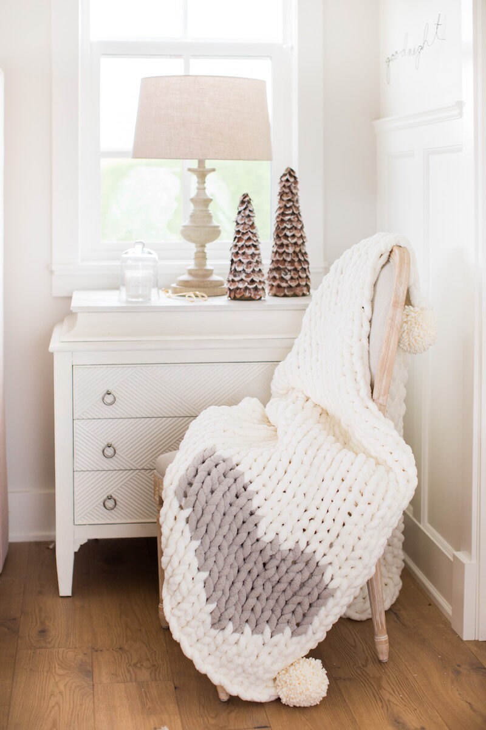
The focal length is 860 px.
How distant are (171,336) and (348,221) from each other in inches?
33.7

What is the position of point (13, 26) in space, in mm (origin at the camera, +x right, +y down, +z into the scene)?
(-725, -1066, 2727)

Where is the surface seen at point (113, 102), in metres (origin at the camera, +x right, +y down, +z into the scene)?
(-0.44, -0.88, 2.91)

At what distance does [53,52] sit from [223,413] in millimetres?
1335

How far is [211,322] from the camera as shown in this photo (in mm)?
2475

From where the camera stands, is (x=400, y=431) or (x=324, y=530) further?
(x=400, y=431)

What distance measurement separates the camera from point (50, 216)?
9.23ft

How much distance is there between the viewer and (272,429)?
2217mm

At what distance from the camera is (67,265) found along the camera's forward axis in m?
2.82

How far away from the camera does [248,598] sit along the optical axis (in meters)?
1.93

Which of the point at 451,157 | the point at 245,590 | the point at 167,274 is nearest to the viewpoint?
the point at 245,590

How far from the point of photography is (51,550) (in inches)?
112

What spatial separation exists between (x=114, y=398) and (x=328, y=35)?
4.65ft

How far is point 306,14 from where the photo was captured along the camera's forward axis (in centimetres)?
282

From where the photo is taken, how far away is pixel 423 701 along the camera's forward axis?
6.36 ft

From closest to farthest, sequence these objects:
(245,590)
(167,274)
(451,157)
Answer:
(245,590), (451,157), (167,274)

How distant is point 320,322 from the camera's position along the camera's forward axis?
2258 mm

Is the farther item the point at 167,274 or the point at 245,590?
the point at 167,274

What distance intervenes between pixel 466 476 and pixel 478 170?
2.50 ft

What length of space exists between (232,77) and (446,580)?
153 cm

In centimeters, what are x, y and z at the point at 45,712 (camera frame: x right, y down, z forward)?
(-44, 76, 190)

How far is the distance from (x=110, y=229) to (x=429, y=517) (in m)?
1.42
